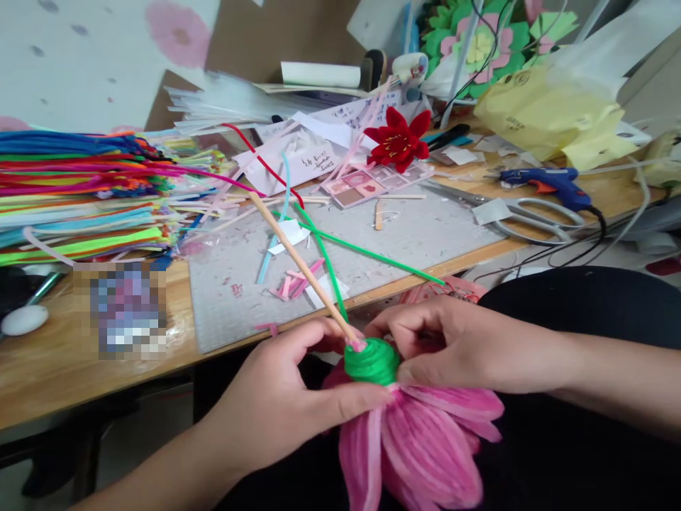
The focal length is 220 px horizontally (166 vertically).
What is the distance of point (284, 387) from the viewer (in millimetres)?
131

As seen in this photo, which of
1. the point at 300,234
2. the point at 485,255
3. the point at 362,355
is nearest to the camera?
the point at 362,355

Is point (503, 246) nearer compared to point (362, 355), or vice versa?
point (362, 355)

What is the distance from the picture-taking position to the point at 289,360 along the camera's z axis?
142mm

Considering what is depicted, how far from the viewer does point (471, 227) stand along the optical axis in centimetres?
31.5

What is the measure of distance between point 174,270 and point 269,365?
12.12 inches

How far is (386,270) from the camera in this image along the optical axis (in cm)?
29.0

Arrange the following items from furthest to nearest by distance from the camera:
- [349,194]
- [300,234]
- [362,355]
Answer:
[349,194], [300,234], [362,355]

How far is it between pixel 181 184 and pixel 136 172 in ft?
0.577

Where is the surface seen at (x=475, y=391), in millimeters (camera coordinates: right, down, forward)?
(80, 107, 130)

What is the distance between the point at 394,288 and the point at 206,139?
0.630 meters

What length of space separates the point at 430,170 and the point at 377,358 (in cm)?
42.1

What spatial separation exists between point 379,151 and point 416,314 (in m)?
0.411

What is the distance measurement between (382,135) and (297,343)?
0.446 meters

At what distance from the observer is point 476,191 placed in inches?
14.22

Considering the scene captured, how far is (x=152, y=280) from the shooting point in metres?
0.336

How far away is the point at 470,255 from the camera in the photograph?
29.1 centimetres

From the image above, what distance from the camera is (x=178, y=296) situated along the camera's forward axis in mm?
321

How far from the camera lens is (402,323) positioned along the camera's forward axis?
0.153m

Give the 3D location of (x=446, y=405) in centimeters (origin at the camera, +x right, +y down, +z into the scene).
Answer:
(5.9, 11.1, 12.4)

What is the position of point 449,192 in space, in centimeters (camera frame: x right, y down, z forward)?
(18.2, -13.9, 36.2)

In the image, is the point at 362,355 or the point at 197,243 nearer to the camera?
the point at 362,355
